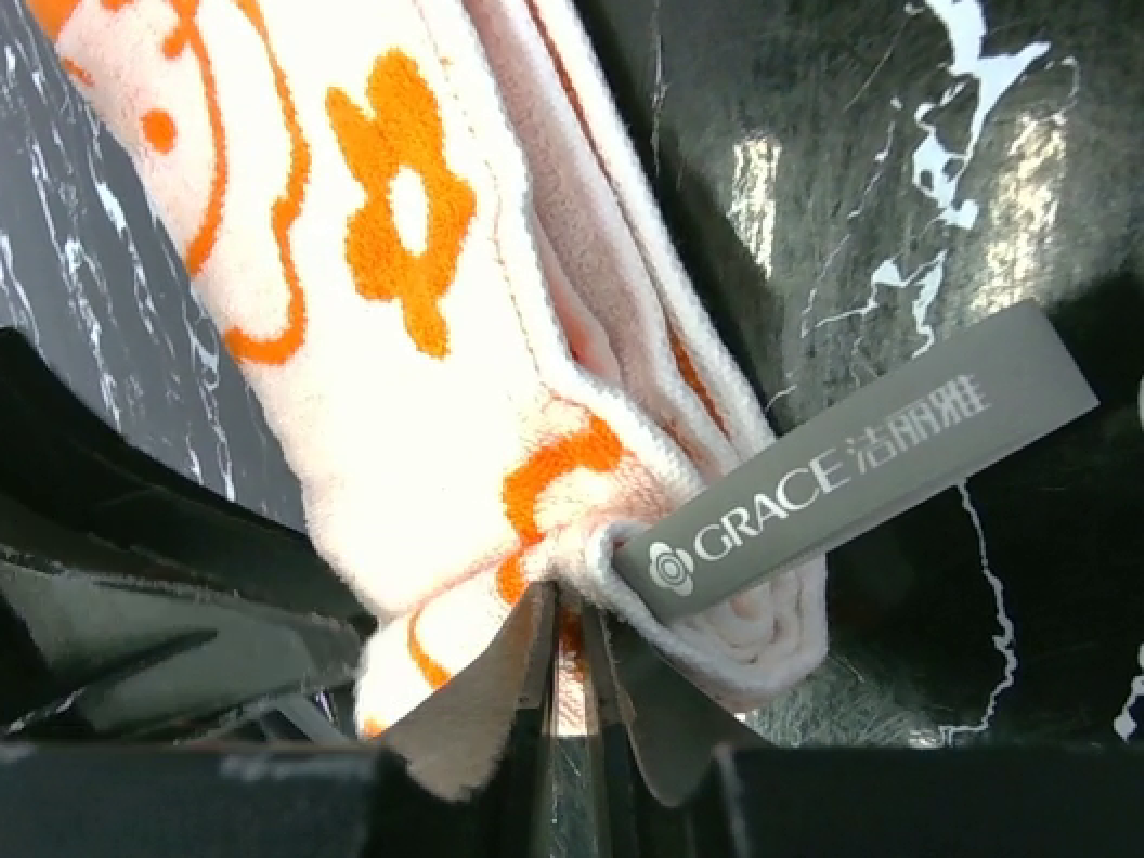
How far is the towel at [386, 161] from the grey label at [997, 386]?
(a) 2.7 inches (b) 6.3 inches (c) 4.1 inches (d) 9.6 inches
(c) 4.1 inches
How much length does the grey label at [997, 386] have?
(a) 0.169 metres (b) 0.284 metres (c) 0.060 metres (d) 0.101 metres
(c) 0.060 metres
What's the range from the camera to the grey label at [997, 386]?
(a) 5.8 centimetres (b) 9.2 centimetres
(b) 9.2 centimetres
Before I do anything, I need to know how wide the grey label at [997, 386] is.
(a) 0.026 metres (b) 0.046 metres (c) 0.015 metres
(c) 0.015 metres
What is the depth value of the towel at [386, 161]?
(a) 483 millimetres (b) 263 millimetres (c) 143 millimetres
(c) 143 millimetres
